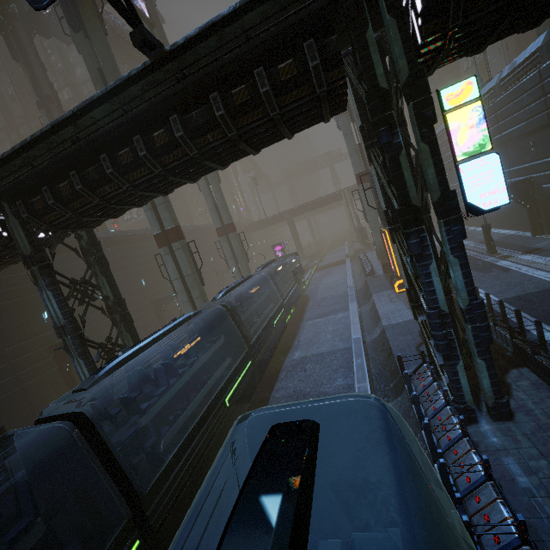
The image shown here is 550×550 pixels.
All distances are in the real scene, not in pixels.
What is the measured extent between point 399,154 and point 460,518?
25.4 ft

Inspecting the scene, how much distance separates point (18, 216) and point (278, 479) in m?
12.7

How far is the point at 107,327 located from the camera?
27078mm

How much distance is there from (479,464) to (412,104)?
8.31 meters

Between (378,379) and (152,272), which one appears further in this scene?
(152,272)

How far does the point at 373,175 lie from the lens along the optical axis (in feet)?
52.7

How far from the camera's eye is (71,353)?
11.2 metres

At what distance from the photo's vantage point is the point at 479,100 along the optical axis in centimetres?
651

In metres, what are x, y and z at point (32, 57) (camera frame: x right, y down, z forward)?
(-27.63, -24.79, 31.30)

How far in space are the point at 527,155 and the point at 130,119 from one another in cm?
2919

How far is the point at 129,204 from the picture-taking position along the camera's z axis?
10727mm

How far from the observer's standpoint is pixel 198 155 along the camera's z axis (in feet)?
27.7

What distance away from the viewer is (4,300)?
65.7ft

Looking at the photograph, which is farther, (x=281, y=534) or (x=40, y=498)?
(x=40, y=498)

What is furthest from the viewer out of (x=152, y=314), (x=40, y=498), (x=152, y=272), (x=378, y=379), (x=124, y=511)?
(x=152, y=272)

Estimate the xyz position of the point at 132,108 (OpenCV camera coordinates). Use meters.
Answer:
(-4.08, -4.77, 7.89)

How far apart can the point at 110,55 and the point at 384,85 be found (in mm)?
20592

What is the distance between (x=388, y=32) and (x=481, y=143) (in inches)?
140

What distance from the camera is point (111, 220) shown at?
5753cm

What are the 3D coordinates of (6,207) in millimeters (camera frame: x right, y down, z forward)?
(-10239, -2572, 10484)

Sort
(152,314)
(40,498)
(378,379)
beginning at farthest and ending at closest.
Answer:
1. (152,314)
2. (378,379)
3. (40,498)

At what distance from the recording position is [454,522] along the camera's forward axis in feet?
19.9

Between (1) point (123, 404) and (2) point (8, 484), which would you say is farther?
(2) point (8, 484)
